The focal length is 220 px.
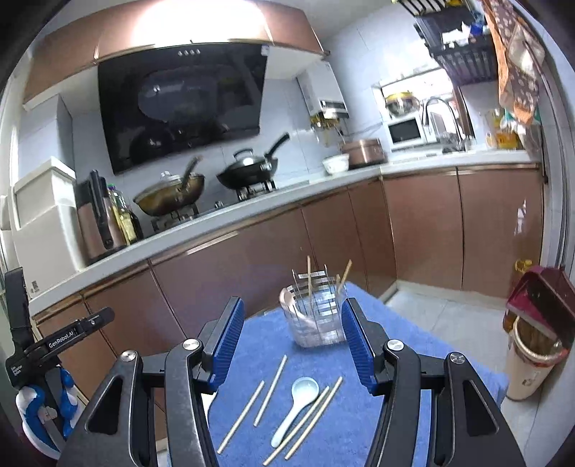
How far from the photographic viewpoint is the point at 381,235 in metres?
1.147

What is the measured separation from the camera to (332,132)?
164.3 centimetres

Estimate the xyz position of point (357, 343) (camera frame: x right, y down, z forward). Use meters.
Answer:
(0.028, 0.044, 0.088)

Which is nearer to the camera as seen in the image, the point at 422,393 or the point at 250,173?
the point at 422,393

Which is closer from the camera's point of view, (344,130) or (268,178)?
(268,178)

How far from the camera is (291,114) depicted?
55.95 inches

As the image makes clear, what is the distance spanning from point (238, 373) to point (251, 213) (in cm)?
48.0

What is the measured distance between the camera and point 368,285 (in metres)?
1.118

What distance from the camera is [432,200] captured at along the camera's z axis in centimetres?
93.0

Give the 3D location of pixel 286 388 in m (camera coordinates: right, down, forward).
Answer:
(-0.012, 0.286, 0.374)

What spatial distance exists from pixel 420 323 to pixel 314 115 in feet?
5.087

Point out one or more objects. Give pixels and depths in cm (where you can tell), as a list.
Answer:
- white spoon (296, 406): 31.8 cm
- blue cloth (442, 346): 33.7 cm
- clear holder (316, 319)

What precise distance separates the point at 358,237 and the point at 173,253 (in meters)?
0.805

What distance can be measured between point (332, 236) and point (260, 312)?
434 mm

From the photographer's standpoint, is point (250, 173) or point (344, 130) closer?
point (250, 173)

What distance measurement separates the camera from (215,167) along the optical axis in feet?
3.819

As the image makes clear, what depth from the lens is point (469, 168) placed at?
2.324 ft

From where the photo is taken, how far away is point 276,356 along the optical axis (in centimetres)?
47.5
